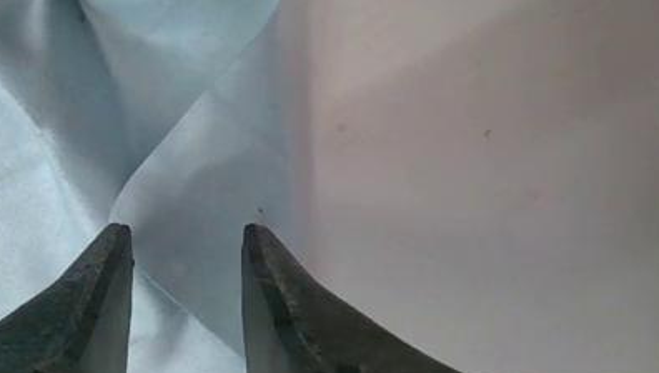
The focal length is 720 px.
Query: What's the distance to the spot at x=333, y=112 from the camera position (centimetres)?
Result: 16.8 cm.
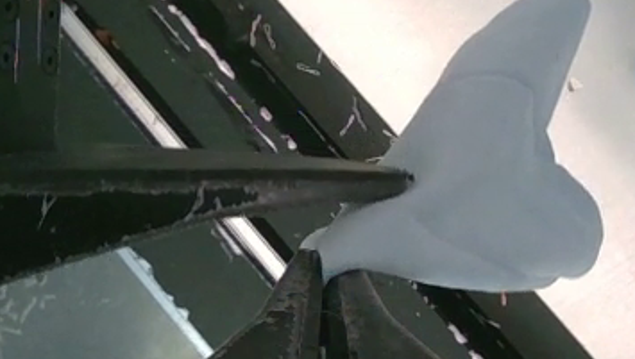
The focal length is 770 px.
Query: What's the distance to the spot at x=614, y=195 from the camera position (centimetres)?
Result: 30.0 cm.
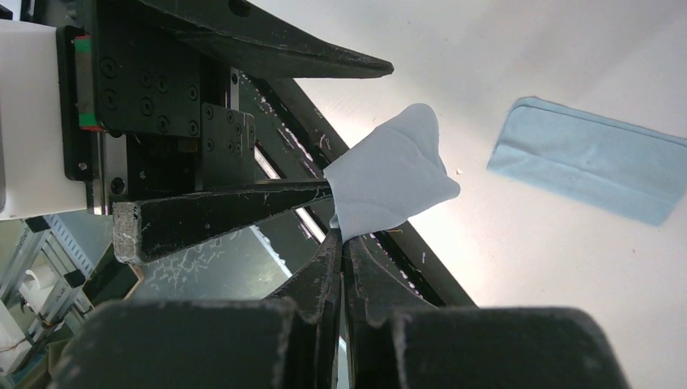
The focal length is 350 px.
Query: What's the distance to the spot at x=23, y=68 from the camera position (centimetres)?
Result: 10.2 cm.
